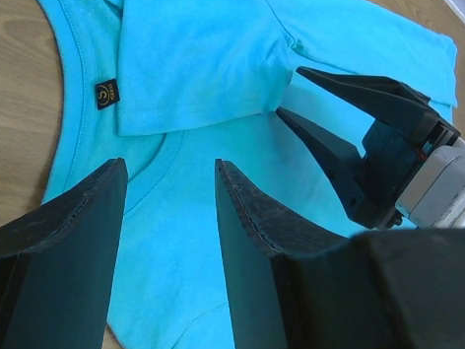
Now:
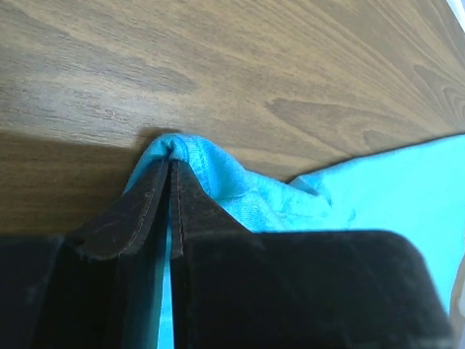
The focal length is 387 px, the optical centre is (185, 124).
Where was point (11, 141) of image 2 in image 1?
out of view
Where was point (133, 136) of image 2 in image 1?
out of view
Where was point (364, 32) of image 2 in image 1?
out of view
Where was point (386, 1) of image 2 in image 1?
out of view
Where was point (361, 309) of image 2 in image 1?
on the gripper
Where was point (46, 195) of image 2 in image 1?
out of view
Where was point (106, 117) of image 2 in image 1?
out of view
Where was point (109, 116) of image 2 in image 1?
out of view
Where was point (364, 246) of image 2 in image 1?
on the gripper
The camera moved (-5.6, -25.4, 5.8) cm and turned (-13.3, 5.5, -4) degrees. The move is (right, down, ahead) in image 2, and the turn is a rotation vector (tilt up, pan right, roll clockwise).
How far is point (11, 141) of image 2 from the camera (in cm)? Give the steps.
Same point in image 1: out of view, so can't triangulate
Depth: about 11.3 cm
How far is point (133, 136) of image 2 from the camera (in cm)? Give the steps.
Same point in image 1: out of view, so can't triangulate
Depth: about 14.3 cm
